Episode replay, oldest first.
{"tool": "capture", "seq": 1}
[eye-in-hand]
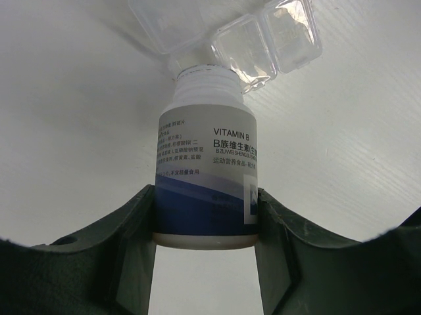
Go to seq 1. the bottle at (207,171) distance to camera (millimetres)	105
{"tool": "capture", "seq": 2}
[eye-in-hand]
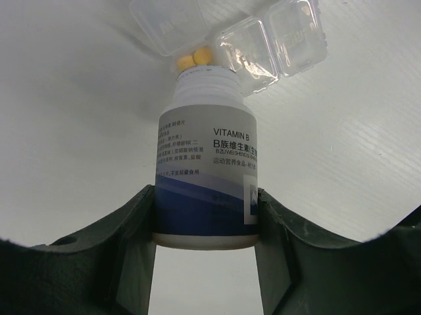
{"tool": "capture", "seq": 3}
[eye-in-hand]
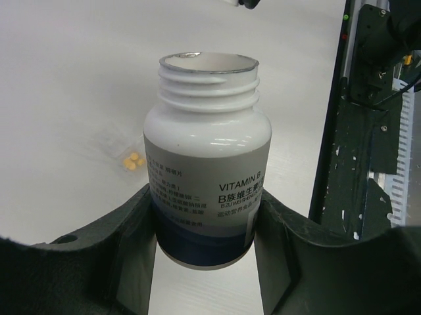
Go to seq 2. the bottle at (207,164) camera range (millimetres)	105
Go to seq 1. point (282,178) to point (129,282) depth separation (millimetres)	129
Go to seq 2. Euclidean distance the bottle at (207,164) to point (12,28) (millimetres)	146
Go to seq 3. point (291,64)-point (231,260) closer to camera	point (231,260)
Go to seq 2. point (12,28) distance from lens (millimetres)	149
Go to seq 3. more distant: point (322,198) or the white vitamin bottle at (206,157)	point (322,198)
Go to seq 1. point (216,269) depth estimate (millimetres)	257
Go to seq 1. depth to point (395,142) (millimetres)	212
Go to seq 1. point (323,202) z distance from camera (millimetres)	232
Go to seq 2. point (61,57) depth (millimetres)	159
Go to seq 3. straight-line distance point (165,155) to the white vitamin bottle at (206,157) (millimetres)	15
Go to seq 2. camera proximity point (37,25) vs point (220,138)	point (220,138)
